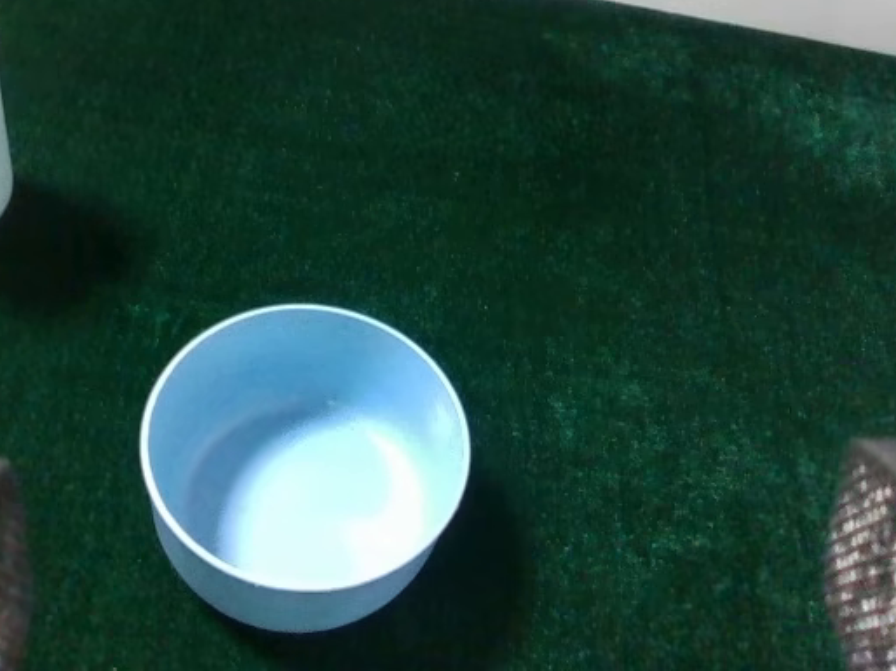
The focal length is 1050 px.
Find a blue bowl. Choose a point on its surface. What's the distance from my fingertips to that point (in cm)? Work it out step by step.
Where the fingertips would meet: at (429, 529), depth ≈ 12.0 cm
Blue bowl: at (307, 462), depth ≈ 42.0 cm
Ahead = object depth − fingertip depth = 42.0 − 12.0 = 30.0 cm
Right of the fingertips ≈ -3.7 cm
Down from the fingertips ≈ 5.0 cm
Distance = √(ahead² + right² + down²) = √(30.0² + (-3.7)² + 5.0²) = 30.6 cm
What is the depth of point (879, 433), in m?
0.470
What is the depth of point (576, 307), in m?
0.495
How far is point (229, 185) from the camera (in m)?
0.518
